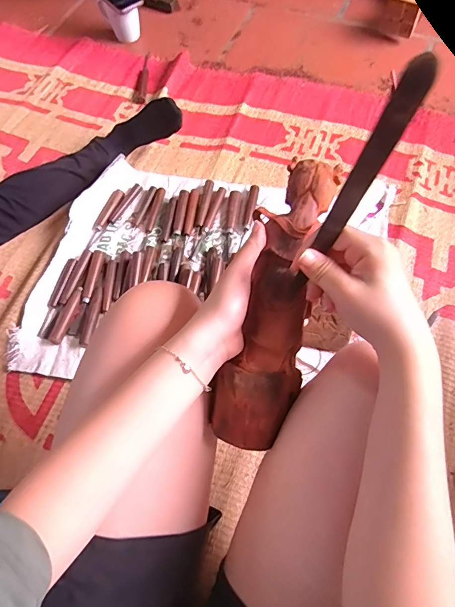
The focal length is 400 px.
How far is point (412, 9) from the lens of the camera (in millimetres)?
1013

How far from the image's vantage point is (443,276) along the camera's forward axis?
76.1 centimetres

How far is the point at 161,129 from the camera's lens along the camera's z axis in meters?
0.830

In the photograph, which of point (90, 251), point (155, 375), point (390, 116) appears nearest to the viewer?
point (390, 116)

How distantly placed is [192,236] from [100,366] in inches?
19.41

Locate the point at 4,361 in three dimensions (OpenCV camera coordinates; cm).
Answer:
(-40.4, 10.6, 71.8)

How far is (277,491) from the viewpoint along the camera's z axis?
1.167 feet

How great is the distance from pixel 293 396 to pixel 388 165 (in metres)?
0.703

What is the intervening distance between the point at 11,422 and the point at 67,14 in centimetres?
121.4

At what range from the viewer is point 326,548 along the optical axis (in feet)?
0.999

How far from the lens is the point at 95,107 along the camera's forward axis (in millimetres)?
1008

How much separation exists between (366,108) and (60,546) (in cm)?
106.2

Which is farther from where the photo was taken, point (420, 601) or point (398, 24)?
point (398, 24)

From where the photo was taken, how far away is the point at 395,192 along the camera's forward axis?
844 millimetres

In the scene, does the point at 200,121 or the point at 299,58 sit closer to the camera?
the point at 200,121

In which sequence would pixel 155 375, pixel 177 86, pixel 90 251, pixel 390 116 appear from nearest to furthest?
pixel 390 116 → pixel 155 375 → pixel 90 251 → pixel 177 86

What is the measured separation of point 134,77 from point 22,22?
1.450 feet

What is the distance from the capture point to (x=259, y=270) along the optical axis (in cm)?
37.1

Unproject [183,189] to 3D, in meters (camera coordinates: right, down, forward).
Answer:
(-0.097, -0.249, 0.867)

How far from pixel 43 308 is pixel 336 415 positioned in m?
0.622

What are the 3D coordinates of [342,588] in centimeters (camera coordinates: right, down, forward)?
(8.2, 20.3, 28.3)

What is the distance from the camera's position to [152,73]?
1.044 meters

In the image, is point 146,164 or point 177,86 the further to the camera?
point 177,86
